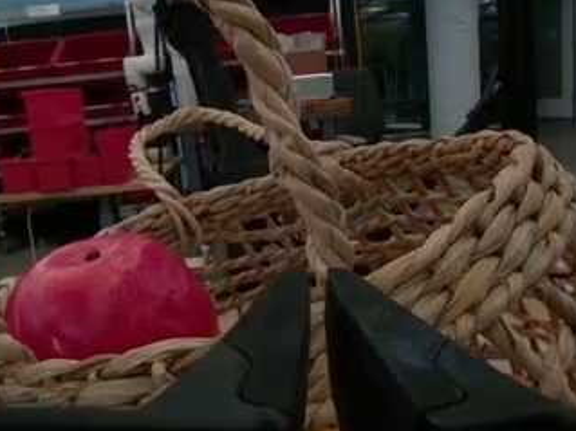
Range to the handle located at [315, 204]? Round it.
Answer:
Looks like 0.12 m.
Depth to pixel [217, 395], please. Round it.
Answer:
It's about 0.06 m away.
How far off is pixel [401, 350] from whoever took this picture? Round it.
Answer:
The depth is 0.07 m.
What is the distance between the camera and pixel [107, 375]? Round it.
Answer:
That's 0.13 m.
